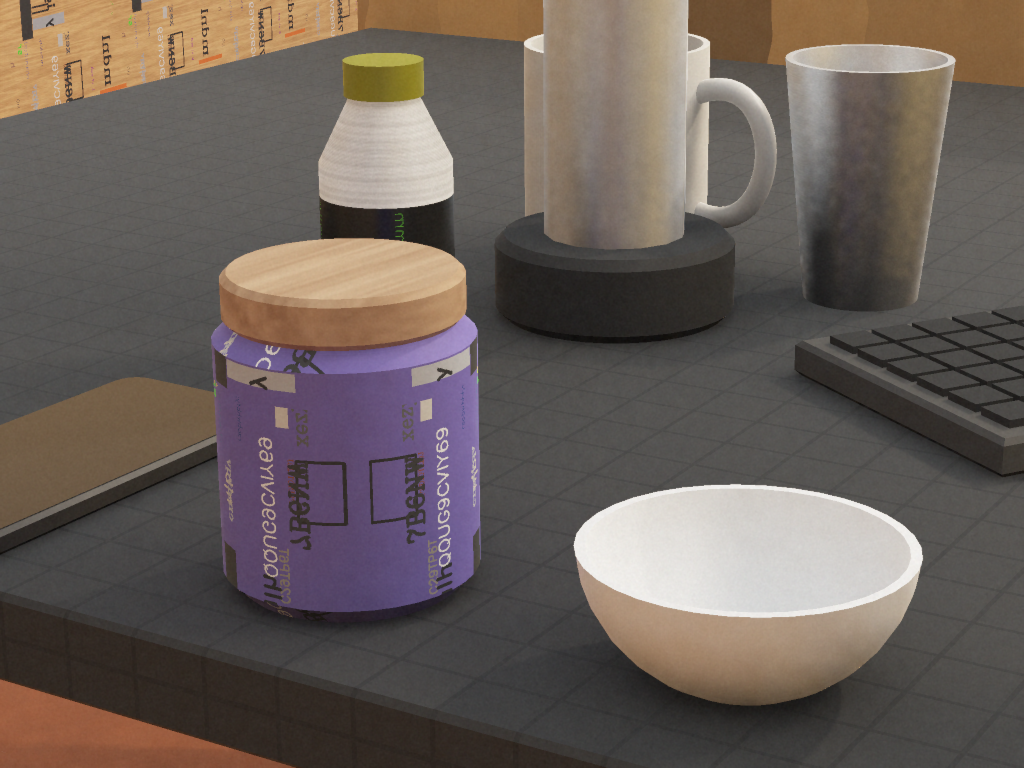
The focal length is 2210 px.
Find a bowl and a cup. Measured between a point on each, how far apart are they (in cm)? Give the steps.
Bowl: at (747, 573), depth ≈ 63.5 cm
Cup: at (865, 168), depth ≈ 91.3 cm
Difference in the image plane ≈ 16.4 cm
Depth difference = 91.3 - 63.5 = 27.8 cm
Distance = √(difference in the image plane² + depth difference²) = √(16.4² + 27.8²) = 32.3 cm
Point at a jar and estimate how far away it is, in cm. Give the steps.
Location: (347, 428)
Edge pixels: (343, 238), (348, 621)
Span in pixels = √((348 - 343)² + (621 - 238)²) = 383 px
Actual span ≈ 11.6 cm
Distance = focal length × actual span / span in pixels = 2210 × 11.6 / 383 = 66.9 cm
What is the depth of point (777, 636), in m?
0.553
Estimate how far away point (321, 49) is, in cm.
158.3
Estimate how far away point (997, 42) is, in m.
1.424
